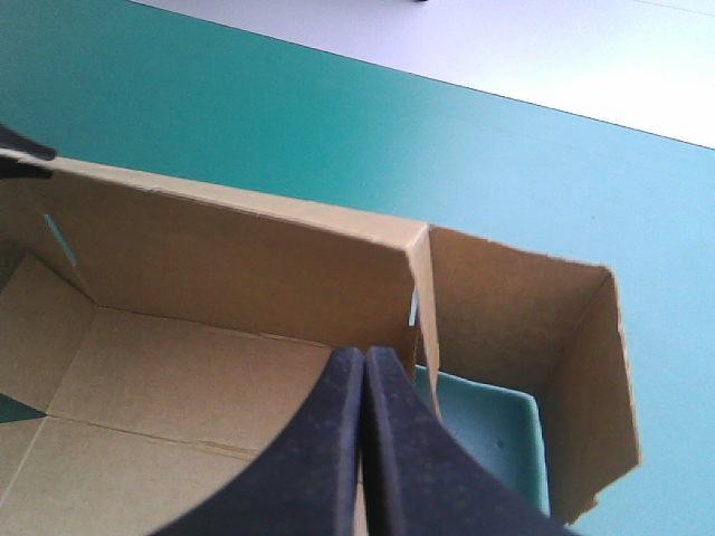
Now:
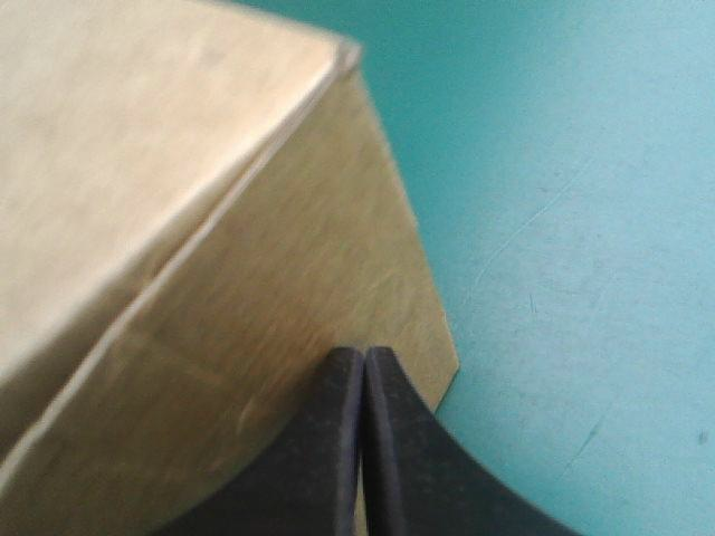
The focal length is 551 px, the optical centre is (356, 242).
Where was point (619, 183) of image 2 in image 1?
hidden
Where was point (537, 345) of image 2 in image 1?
hidden
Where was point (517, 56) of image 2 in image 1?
hidden
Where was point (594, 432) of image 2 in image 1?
hidden
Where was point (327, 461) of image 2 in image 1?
on the gripper
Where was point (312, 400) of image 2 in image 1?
on the gripper
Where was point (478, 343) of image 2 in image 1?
hidden
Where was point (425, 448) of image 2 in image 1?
on the gripper
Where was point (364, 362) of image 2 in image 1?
on the gripper
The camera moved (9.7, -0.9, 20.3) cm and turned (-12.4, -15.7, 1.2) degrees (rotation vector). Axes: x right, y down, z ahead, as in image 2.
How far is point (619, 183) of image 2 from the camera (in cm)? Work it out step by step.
Match in image 1: hidden, so can't triangulate
Depth by eye ≈ 24.8 cm
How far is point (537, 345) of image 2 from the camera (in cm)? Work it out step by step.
Match in image 1: hidden, so can't triangulate
Depth by eye ≈ 23.3 cm
